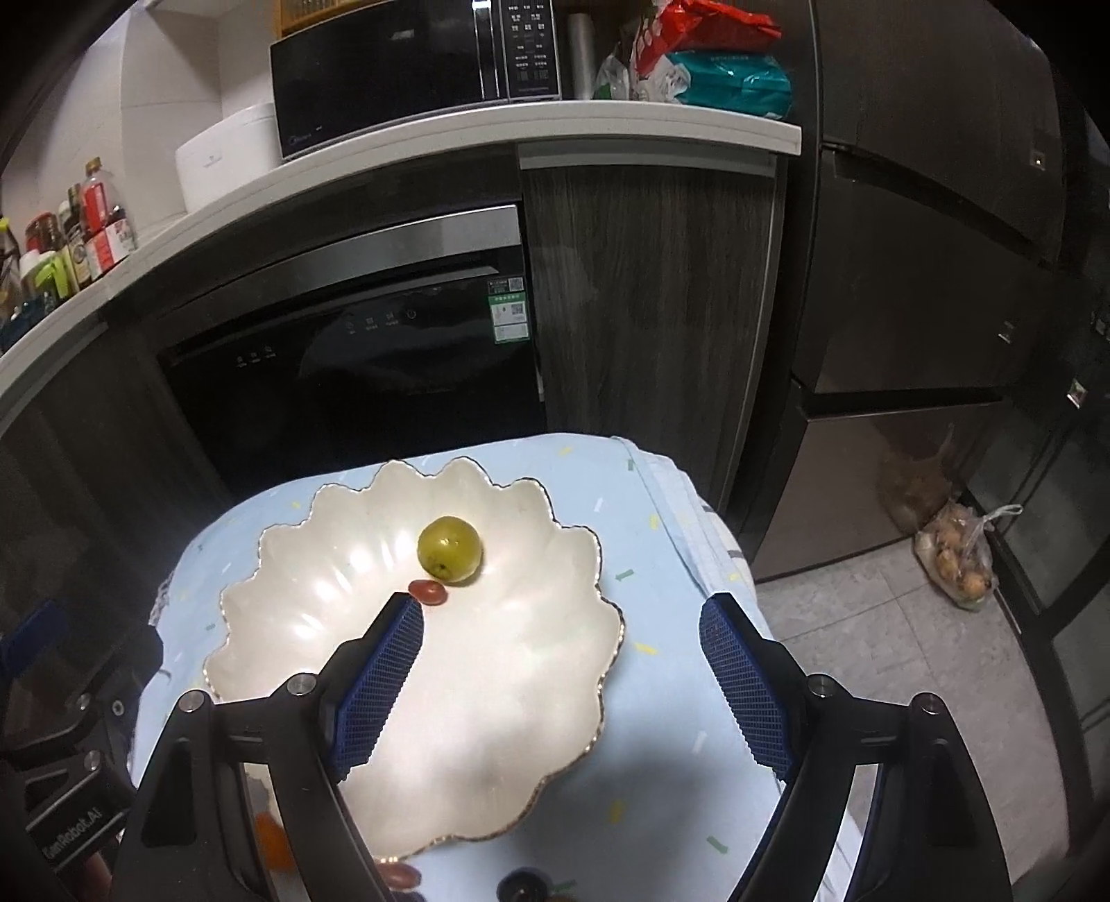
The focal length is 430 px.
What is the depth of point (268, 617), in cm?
26.1
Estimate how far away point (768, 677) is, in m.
0.074
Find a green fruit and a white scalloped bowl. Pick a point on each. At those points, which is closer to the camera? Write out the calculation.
Green fruit: pixel (449, 546), depth: about 29.2 cm
White scalloped bowl: pixel (499, 703), depth: about 24.5 cm
Comparison: 24.5 < 29.2
Answer: white scalloped bowl
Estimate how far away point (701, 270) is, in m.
0.475
